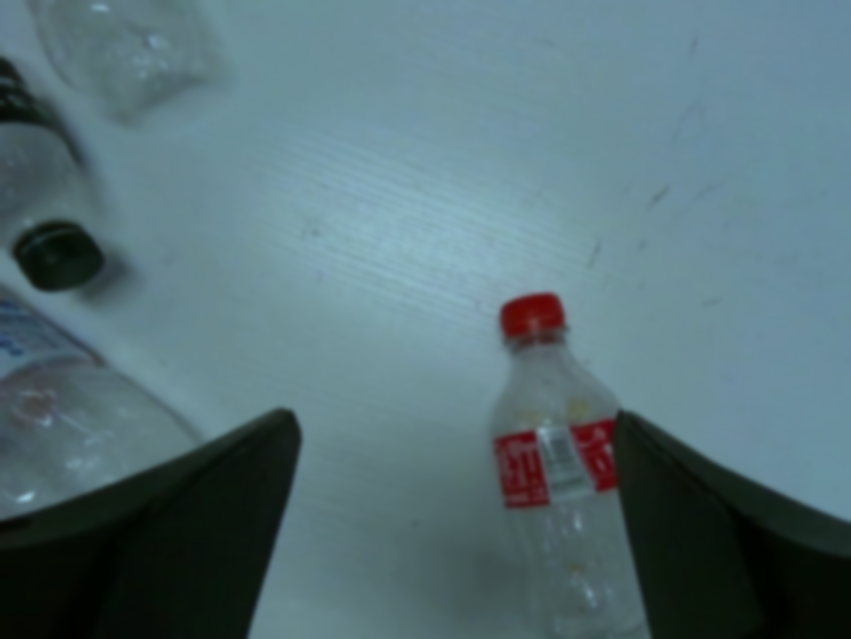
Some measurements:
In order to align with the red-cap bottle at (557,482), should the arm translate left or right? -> Right.
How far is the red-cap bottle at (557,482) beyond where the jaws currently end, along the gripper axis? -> 30 mm.
